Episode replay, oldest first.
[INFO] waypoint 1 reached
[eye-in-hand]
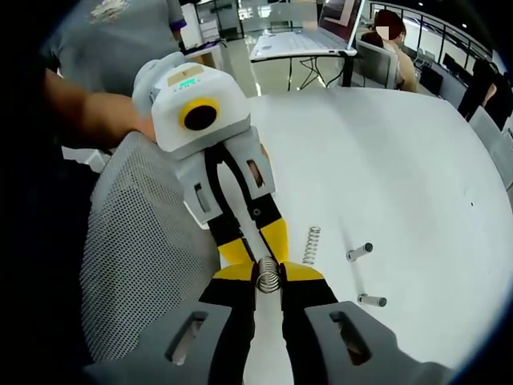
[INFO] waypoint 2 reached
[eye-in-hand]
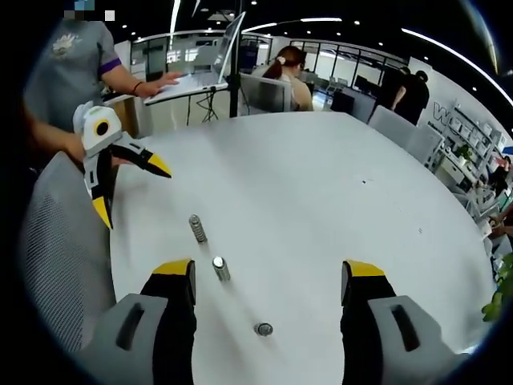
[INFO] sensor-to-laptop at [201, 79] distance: 0.507 m
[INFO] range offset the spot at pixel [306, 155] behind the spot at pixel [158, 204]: 0.189 m
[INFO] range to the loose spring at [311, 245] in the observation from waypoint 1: 0.220 m
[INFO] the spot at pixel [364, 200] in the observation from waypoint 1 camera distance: 0.240 m
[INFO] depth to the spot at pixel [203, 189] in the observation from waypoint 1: 0.133 m
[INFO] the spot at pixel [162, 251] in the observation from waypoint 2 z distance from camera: 0.220 m
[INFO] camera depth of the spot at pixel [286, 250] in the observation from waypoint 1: 0.131 m
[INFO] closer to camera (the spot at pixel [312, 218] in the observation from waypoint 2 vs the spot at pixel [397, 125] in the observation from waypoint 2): the spot at pixel [312, 218] in the observation from waypoint 2
